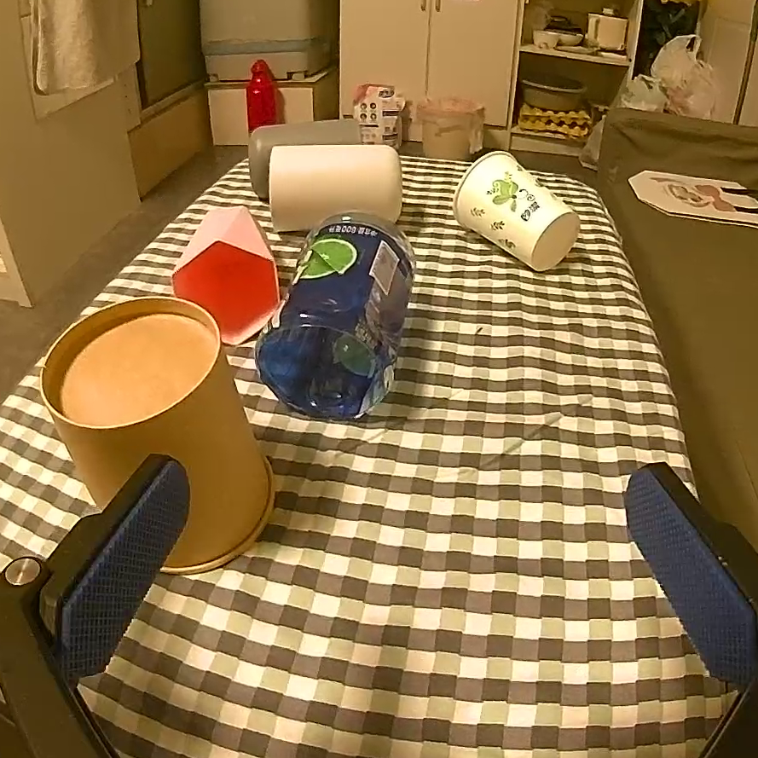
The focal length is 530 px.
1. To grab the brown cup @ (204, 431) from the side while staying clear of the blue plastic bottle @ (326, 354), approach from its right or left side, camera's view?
Left
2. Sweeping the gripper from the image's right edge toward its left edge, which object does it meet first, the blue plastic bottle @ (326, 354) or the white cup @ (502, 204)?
The white cup
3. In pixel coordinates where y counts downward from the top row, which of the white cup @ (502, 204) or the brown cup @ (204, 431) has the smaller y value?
The white cup
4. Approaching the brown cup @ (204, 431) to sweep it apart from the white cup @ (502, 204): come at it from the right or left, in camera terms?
Right
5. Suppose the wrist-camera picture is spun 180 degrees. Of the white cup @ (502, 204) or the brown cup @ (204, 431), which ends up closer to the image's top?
The brown cup
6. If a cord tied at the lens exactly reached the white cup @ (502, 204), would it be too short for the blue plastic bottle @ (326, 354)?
No
